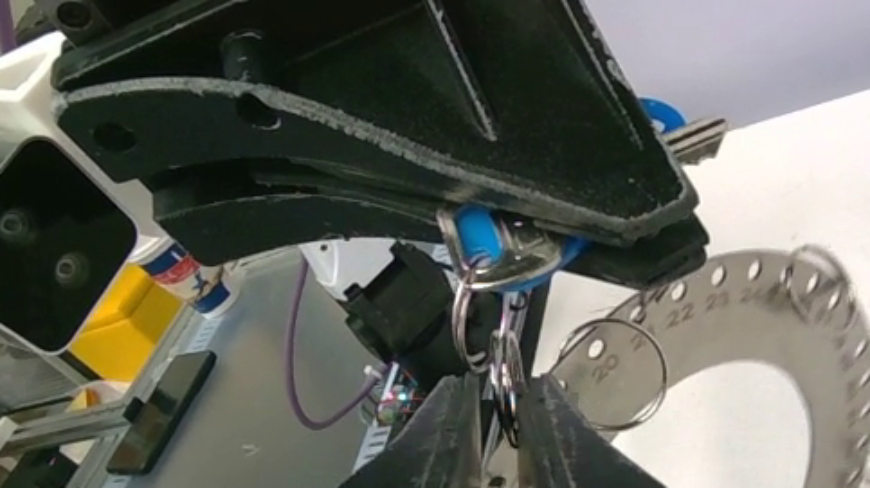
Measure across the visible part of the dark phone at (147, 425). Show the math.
Actual size ≈ 16.1 cm
Edge pixels: (119, 474), (189, 355)
Size in pixels = √((189 - 119)² + (474 - 355)²) = 138 px
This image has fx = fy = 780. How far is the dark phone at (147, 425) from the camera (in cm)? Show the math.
Depth = focal length · actual size / size in pixels = 780 · 16.1 / 138 = 91.0 cm
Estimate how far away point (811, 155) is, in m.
0.663
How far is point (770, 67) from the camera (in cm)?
76.1
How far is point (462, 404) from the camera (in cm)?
12.2
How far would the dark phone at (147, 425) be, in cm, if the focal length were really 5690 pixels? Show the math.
Depth = focal length · actual size / size in pixels = 5690 · 16.1 / 138 = 663.8 cm
